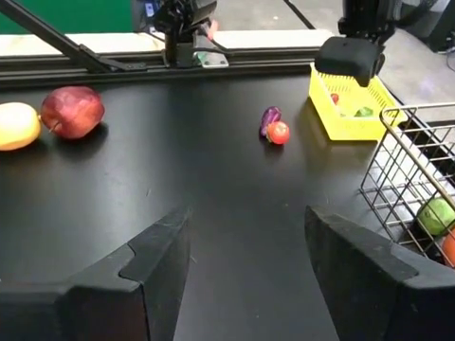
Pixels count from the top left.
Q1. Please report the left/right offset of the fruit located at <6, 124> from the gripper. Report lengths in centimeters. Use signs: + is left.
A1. +27.4

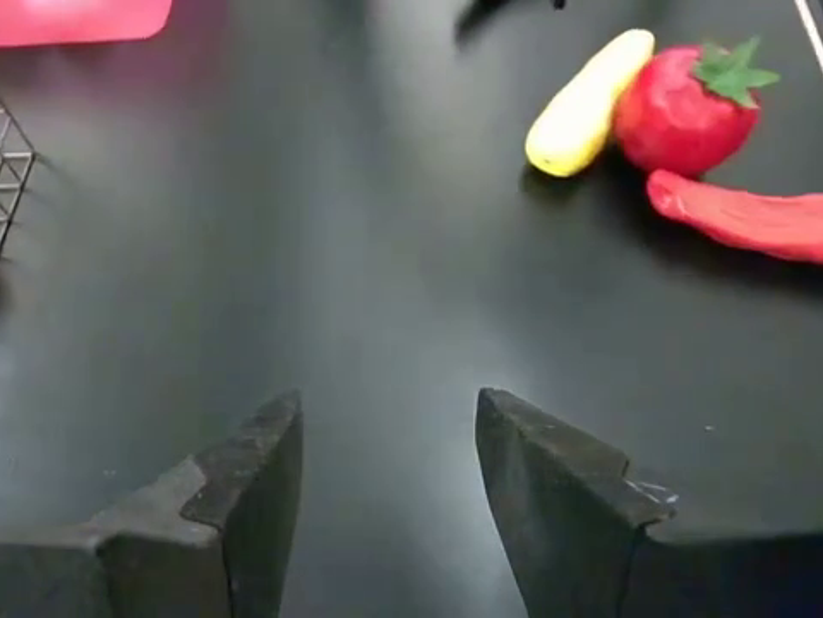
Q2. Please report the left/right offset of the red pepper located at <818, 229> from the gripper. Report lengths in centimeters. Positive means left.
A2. -23.0

